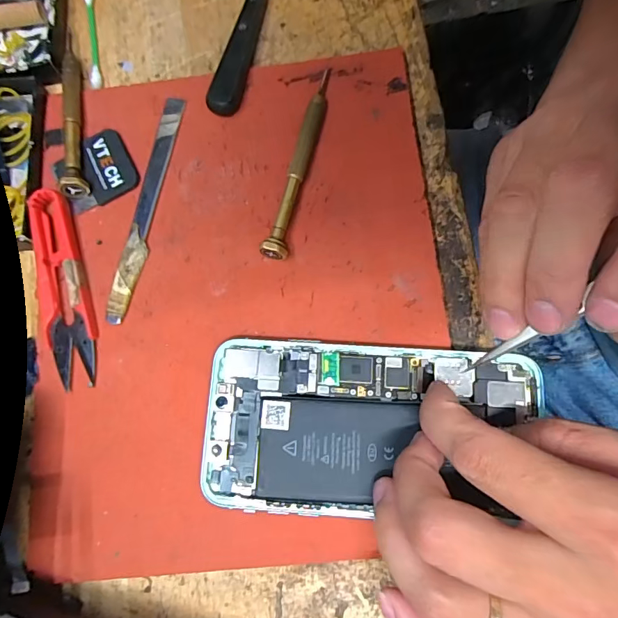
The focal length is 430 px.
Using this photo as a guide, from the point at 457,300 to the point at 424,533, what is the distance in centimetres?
11.4

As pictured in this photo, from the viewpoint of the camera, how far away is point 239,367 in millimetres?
204

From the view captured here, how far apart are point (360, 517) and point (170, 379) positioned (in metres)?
0.11

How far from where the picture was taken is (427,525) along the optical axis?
0.14 meters

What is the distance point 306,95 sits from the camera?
237mm

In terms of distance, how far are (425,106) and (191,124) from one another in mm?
129

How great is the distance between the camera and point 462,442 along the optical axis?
0.15m

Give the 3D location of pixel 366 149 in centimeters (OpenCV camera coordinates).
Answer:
(3.0, -8.4, 22.8)

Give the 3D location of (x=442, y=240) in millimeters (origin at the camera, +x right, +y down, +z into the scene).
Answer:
(69, -35, 222)

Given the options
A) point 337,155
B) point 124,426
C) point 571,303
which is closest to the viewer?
point 571,303

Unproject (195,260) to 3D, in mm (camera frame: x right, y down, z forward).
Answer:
(-58, -25, 220)

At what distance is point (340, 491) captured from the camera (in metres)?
0.19

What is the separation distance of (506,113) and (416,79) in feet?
1.85

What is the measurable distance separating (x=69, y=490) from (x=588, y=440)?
0.727ft

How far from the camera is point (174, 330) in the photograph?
8.46 inches

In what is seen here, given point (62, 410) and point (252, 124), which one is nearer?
point (62, 410)

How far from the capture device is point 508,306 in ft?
0.54

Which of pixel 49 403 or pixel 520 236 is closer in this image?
pixel 520 236

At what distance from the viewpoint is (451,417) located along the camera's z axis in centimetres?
16.2

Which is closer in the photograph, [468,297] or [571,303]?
[571,303]

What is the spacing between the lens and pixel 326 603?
0.625 feet

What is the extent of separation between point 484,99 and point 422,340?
0.66m

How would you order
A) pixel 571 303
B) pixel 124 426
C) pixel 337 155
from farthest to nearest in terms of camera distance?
pixel 337 155 → pixel 124 426 → pixel 571 303
